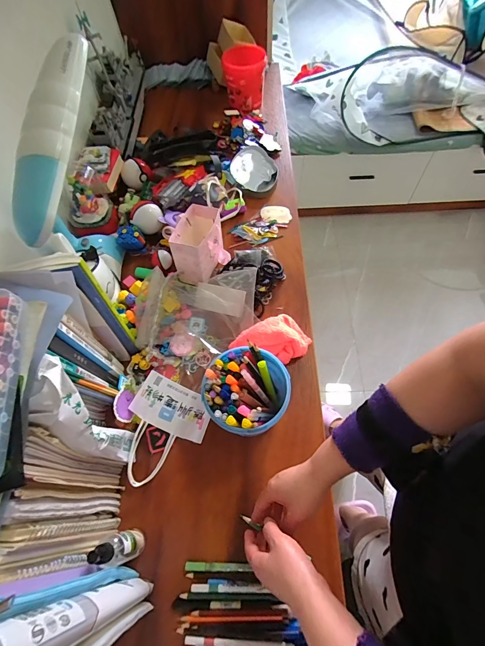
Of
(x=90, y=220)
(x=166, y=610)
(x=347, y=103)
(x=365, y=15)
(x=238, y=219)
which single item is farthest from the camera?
(x=365, y=15)

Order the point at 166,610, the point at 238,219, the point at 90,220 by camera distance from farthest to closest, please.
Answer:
the point at 238,219, the point at 90,220, the point at 166,610

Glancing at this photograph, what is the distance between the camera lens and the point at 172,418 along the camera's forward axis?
1.784 ft

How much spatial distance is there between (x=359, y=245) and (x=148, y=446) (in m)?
1.699

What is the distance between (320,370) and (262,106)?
3.412 feet

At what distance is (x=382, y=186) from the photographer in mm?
1641

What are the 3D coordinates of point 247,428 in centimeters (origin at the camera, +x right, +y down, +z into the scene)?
(0.8, 15.1, 45.7)

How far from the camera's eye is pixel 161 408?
544 millimetres

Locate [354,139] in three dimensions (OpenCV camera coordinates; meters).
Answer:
(0.493, -0.805, 1.409)

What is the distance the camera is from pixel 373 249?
192.1 centimetres

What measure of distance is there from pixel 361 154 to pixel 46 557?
5.581 feet

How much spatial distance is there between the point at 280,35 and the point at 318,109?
2.631 ft

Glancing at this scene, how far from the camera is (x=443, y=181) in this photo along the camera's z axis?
159.3 cm

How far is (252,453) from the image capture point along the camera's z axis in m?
0.553

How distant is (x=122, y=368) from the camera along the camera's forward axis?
0.631 m

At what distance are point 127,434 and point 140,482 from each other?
81mm

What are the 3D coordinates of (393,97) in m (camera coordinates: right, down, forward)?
(0.664, -0.991, 1.412)

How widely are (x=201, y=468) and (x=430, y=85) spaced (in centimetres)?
169.5

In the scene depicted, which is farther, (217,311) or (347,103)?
(347,103)

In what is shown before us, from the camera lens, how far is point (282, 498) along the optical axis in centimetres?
43.8

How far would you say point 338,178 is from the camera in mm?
1612

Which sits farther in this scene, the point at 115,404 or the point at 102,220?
the point at 102,220
